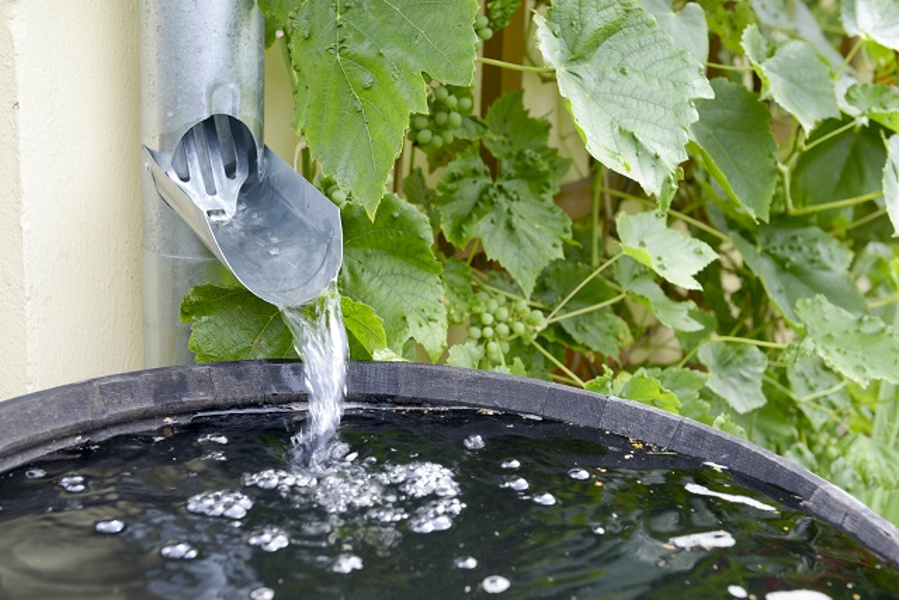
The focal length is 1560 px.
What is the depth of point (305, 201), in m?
1.06
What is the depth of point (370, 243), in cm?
113.3
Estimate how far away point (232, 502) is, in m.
0.88
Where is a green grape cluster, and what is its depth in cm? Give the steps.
Position in the image: (502, 323)
Opposite edges: (468, 330), (542, 315)
Apparent size = sqrt((542 - 468)^2 + (330 - 315)^2) = 76 px
Real size ≈ 6.5 cm
Distance from the camera = focal length * real size / apparent size = 1560 * 6.5 / 76 = 133.4 cm
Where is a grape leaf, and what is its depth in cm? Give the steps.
Position in the image: (395, 271)
Opposite edges: (357, 203), (433, 357)
Apparent size = sqrt((433 - 357)^2 + (357 - 203)^2) = 172 px
Real size ≈ 12.4 cm
Distance from the camera = focal length * real size / apparent size = 1560 * 12.4 / 172 = 112.5 cm
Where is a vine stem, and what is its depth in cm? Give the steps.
Position in the image: (836, 204)
Opposite edges: (790, 212), (882, 193)
Apparent size = sqrt((882 - 790)^2 + (212 - 193)^2) = 94 px
Real size ≈ 9.1 cm
Distance from the camera = focal length * real size / apparent size = 1560 * 9.1 / 94 = 151.0 cm
